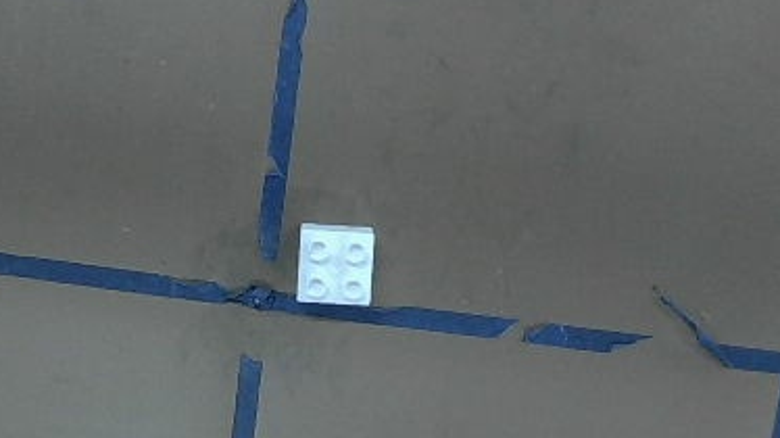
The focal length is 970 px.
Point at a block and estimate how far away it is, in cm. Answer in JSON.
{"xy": [332, 253], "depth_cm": 41.5}
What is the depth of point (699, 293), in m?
0.426
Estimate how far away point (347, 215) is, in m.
0.432
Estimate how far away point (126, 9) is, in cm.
42.9
